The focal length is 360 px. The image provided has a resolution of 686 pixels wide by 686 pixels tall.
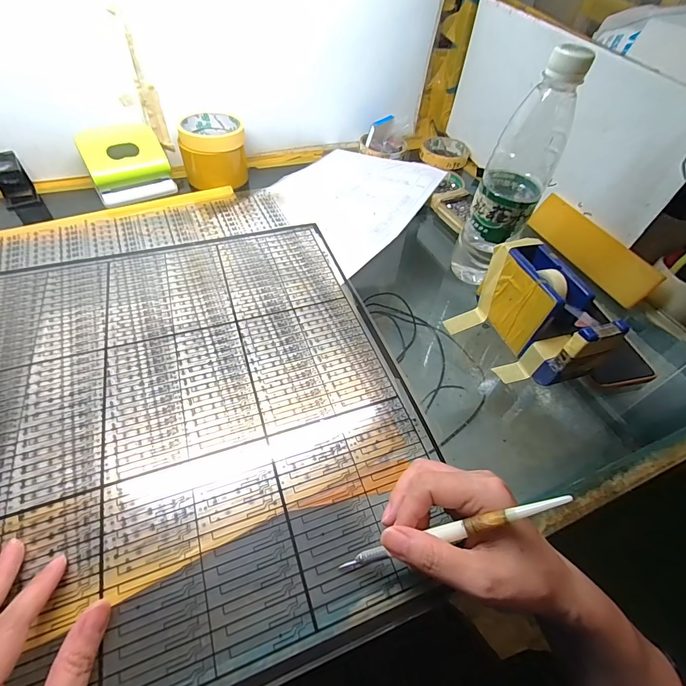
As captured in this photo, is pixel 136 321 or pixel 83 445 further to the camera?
pixel 136 321

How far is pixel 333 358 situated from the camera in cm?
35.9

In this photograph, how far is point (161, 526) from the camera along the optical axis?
0.841 feet

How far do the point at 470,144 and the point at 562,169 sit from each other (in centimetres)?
21.8

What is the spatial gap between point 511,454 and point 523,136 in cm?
38.7

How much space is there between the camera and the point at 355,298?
41.7 cm

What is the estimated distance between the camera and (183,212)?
500mm

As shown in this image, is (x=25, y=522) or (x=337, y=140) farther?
(x=337, y=140)

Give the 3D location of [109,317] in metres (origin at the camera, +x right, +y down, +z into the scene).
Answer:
(-0.239, -0.026, 0.374)

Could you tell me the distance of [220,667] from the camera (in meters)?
0.21

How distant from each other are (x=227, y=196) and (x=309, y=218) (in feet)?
0.42

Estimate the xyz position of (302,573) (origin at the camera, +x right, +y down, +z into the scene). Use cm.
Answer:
(-2.7, 15.6, 24.6)

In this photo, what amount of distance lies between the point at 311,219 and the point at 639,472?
46.0 centimetres

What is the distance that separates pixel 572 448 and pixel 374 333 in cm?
35.6

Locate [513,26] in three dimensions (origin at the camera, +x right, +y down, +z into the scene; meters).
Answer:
(0.244, -0.455, 0.523)

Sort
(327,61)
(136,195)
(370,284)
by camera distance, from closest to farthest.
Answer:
(136,195), (327,61), (370,284)

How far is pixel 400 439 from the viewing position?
311 millimetres

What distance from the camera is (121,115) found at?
511mm

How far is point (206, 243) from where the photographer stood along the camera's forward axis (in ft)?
1.52

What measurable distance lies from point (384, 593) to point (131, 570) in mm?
168

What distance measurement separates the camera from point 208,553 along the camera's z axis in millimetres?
248

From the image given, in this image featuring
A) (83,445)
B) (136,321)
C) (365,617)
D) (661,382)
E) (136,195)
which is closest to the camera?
(365,617)
